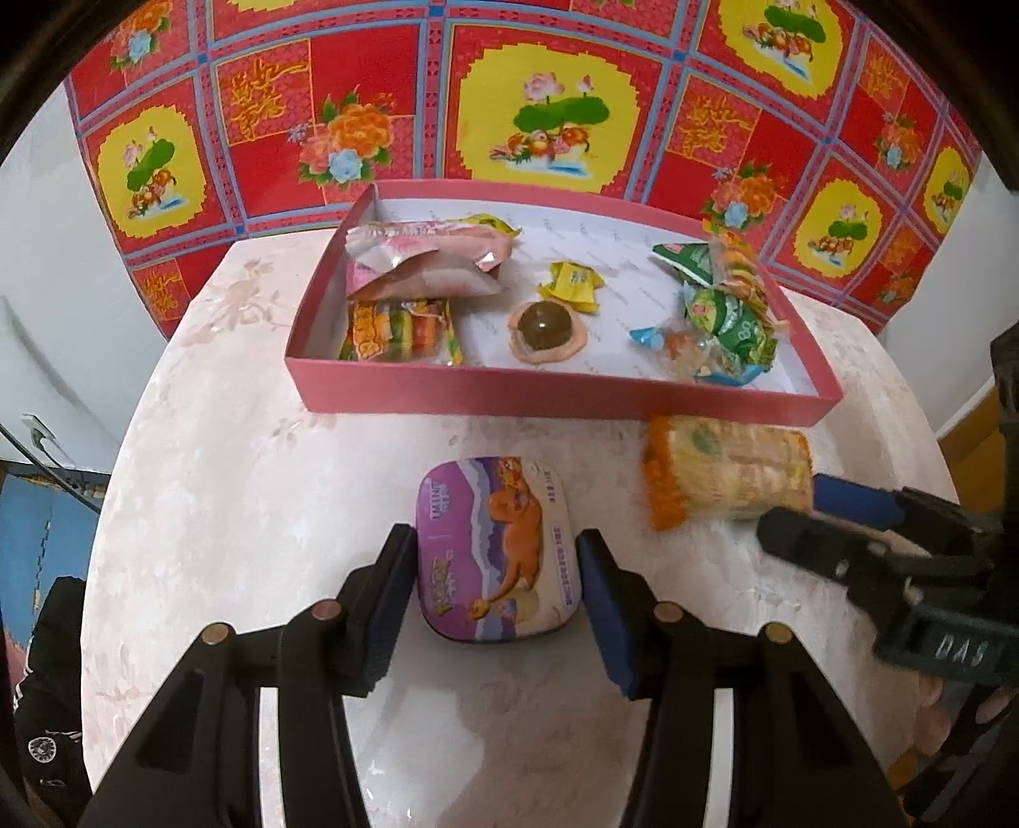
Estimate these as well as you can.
Operator: If a printer prints this photo starting from its bottom edge, which of the purple cup snack or the brown round sweet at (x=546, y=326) gets printed first?
Robot: the purple cup snack
Operator: Which half, bottom or top, does the pink tray at (x=327, y=383) occupy after the frame is given a three-quarter turn clockwise?
Robot: bottom
Operator: Claim one: the brown round sweet is longer than the purple cup snack. Claim two: the brown round sweet is shorter than the purple cup snack. Which one can be rejected, claim one or claim two?
Robot: claim one
Operator: If the pink tray at (x=327, y=383) were dragged vertically to the bottom of the photo, would the bottom-right quarter contain it?
Robot: no
